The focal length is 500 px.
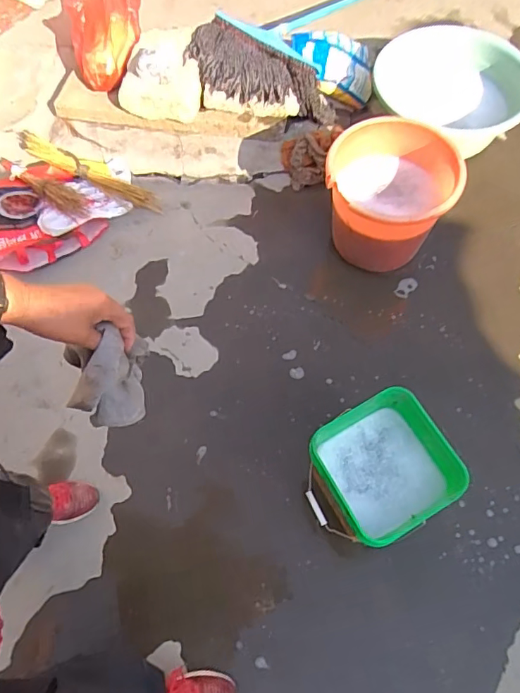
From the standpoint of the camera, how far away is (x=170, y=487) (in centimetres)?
121.9

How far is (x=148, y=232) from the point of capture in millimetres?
1525

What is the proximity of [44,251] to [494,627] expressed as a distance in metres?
1.530

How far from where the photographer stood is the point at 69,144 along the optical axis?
1.648m

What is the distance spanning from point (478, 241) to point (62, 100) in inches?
56.45

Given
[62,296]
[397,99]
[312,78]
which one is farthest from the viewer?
[397,99]

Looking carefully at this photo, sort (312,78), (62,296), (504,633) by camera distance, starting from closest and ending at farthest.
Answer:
(62,296)
(504,633)
(312,78)

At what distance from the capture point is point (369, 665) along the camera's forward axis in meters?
1.041

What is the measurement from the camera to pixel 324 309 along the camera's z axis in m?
1.401

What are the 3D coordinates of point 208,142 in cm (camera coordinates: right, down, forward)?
(-16.6, -66.1, 160.7)

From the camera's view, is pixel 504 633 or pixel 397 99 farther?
pixel 397 99

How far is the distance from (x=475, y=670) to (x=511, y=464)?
46.1 centimetres

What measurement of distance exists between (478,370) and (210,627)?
2.986 ft

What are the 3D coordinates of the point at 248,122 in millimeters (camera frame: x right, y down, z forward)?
(-37, -713, 1579)

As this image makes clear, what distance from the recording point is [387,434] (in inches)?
42.68

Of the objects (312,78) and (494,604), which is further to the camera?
(312,78)

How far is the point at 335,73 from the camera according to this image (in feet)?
5.348

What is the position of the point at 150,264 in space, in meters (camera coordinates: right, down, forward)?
(-0.331, -0.248, 1.497)

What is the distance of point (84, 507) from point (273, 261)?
2.738 feet

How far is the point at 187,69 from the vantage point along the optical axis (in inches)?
59.41

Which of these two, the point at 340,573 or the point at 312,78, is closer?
the point at 340,573

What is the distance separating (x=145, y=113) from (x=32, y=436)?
3.463 feet

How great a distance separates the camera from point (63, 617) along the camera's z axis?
1.099m
